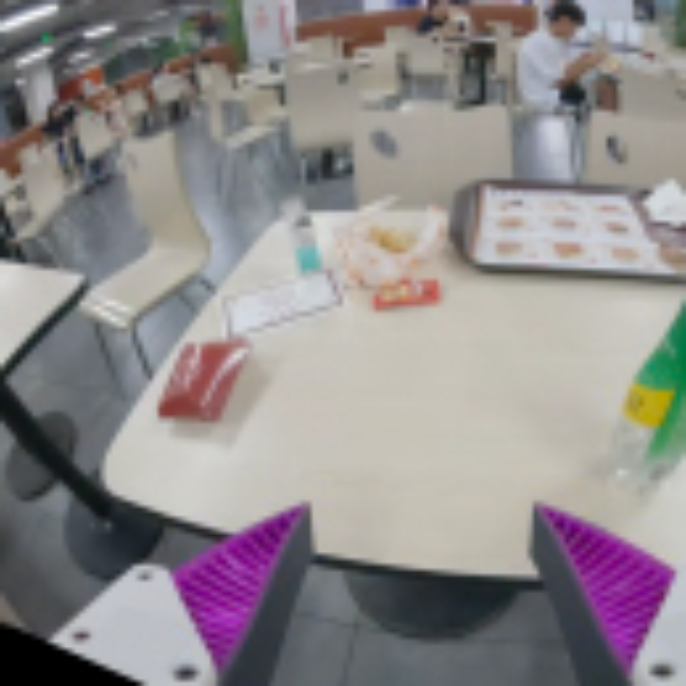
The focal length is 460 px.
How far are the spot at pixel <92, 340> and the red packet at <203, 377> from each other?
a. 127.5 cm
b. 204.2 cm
b
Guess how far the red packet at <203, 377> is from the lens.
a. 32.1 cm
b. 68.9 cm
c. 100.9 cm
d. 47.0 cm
d
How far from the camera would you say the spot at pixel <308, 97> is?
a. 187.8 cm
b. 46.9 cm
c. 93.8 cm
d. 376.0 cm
a
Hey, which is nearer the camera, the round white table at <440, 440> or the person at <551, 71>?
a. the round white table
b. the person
a
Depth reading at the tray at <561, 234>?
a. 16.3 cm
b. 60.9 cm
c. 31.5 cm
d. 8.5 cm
b
